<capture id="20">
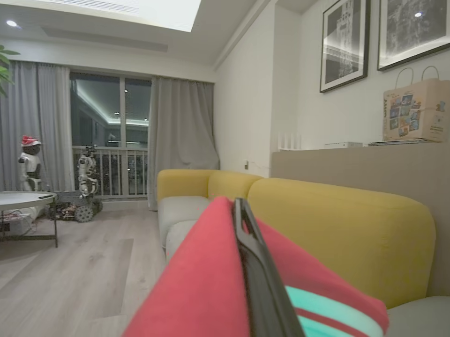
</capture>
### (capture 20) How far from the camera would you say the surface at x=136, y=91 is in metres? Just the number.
3.82

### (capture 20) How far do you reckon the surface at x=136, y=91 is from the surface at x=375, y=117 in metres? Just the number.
3.48

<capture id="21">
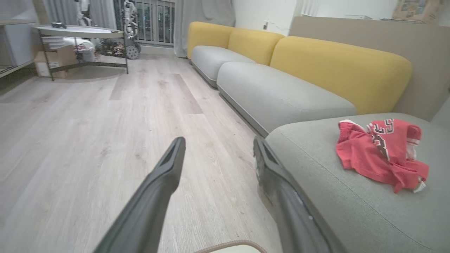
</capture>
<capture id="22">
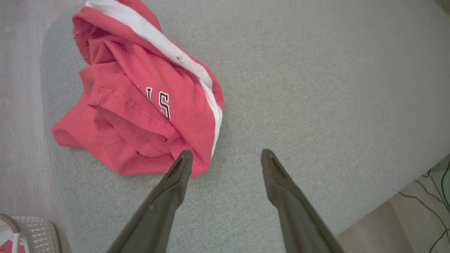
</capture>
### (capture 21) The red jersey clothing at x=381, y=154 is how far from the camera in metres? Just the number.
0.44

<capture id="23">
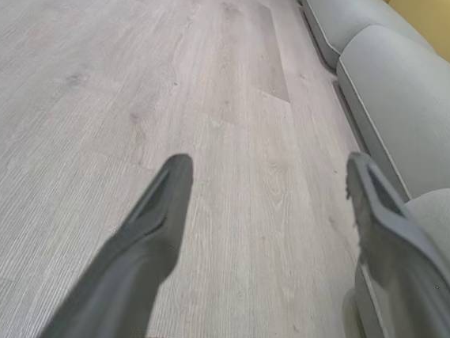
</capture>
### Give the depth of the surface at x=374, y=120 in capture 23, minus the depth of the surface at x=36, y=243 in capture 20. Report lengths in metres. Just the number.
-0.84

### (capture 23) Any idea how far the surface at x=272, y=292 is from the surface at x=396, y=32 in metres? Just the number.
1.37

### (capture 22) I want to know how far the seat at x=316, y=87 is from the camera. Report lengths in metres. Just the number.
0.34

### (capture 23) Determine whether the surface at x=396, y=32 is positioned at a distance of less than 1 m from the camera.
No.

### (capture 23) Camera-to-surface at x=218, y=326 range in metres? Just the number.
0.67

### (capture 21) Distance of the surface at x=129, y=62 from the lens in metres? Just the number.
2.52

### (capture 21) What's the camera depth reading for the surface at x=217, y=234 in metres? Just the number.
0.61

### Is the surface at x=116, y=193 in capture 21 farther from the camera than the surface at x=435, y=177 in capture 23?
No.

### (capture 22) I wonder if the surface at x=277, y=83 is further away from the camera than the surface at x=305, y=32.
No.

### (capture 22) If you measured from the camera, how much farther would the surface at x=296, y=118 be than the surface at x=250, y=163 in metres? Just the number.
0.04

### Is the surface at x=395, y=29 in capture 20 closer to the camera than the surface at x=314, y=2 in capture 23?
Yes.

